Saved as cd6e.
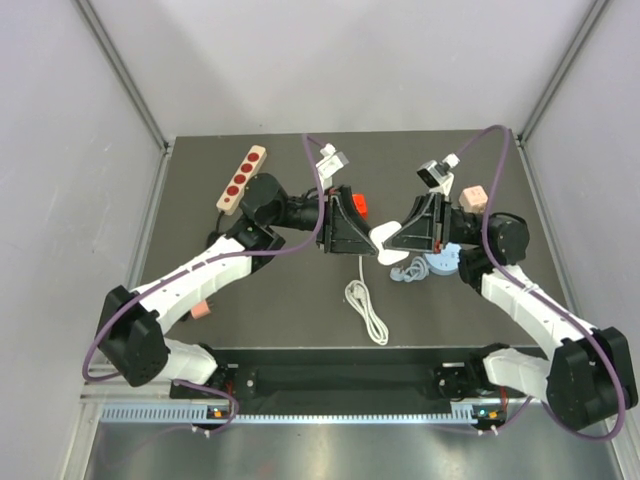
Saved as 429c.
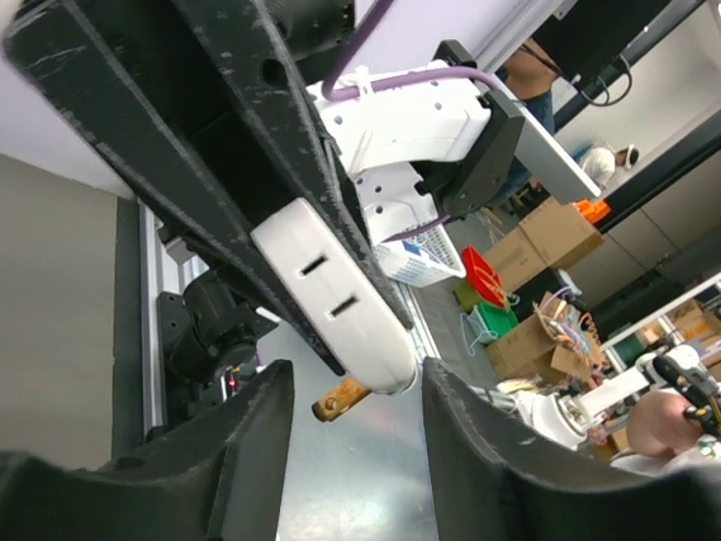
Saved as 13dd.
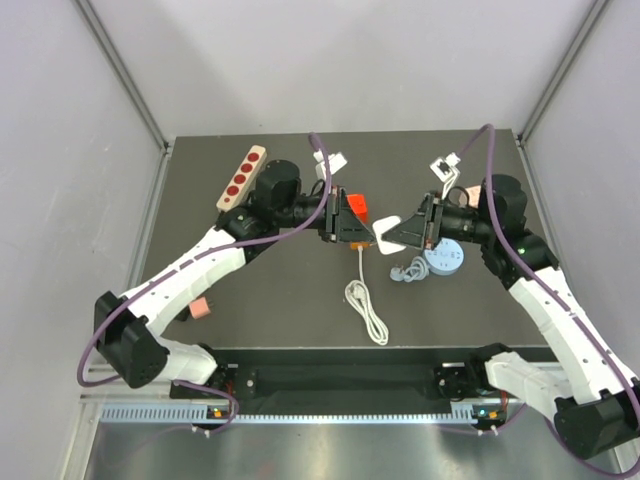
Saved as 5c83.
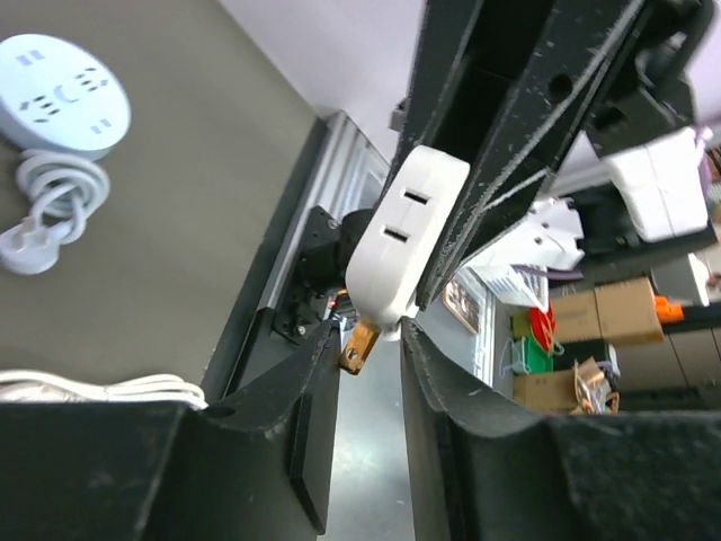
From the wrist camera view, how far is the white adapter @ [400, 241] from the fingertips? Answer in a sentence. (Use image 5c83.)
The gap is 3.9 centimeters.
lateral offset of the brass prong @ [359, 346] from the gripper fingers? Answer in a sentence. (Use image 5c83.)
It's 0.3 centimeters to the left.
